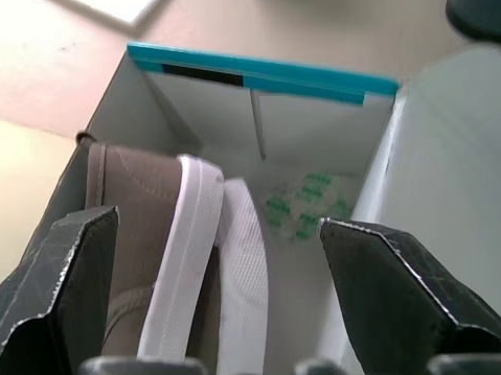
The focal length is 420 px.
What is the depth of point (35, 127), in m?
0.334
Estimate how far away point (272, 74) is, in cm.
18.5
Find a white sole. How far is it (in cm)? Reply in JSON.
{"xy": [164, 337], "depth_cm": 16.4}
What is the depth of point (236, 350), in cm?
15.6
